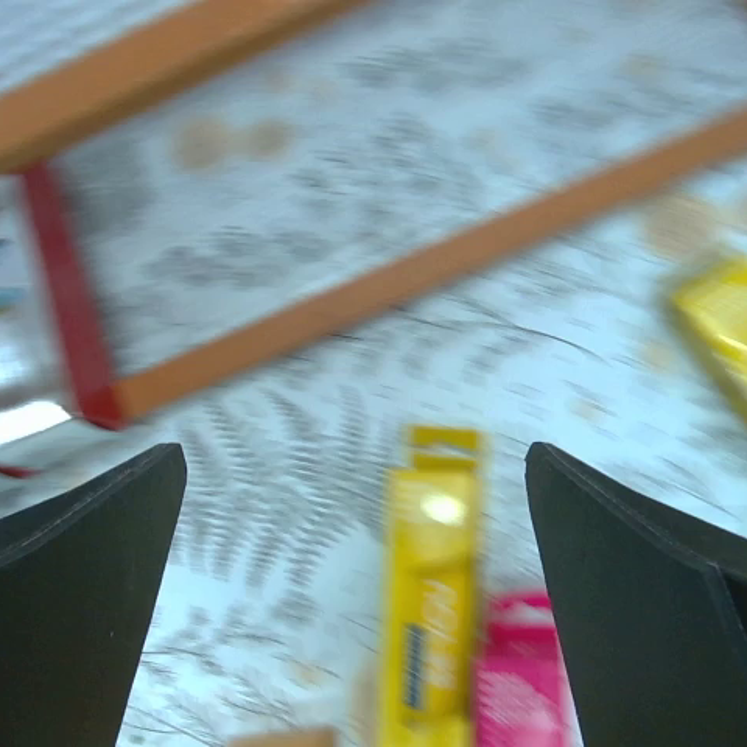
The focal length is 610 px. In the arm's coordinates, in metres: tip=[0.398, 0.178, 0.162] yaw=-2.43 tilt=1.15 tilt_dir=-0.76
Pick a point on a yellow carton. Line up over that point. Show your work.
Yellow carton: pixel (436, 497)
Where the gripper would land: (415, 496)
Gap right in the image: about 0.009 m
Gap up in the image: about 0.000 m
Image right, in the arm's axes = (cos(yaw), sin(yaw)) = (cos(-2.43), sin(-2.43)) = (-0.757, -0.653)
Image up, in the arm's axes = (-sin(yaw), cos(yaw)) = (0.653, -0.757)
Move = gap right * image right + gap up * image up = 0.009 * (-0.757, -0.653) + 0.000 * (0.653, -0.757) = (-0.007, -0.006) m
New position = tip + move = (0.398, 0.178) + (-0.007, -0.006) = (0.391, 0.172) m
Length of the move = sqrt((-0.007)^2 + (-0.006)^2) = 0.009 m
Lined up before the move (within 0.02 m)? 0.009 < 0.02, so yes
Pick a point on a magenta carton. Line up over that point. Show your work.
Magenta carton: pixel (522, 701)
Where the gripper would land: (415, 496)
Gap right in the image: about 0.040 m
Gap up in the image: about -0.078 m
Image right, in the arm's axes = (cos(yaw), sin(yaw)) = (cos(-2.43), sin(-2.43)) = (-0.757, -0.653)
Image up, in the arm's axes = (-sin(yaw), cos(yaw)) = (0.653, -0.757)
Move = gap right * image right + gap up * image up = 0.040 * (-0.757, -0.653) + (-0.078) * (0.653, -0.757) = (-0.081, 0.033) m
New position = tip + move = (0.398, 0.178) + (-0.081, 0.033) = (0.317, 0.211) m
Length of the move = sqrt((-0.081)^2 + 0.033^2) = 0.087 m
Lined up before the move (within 0.02 m)? 0.087 >= 0.02, so no
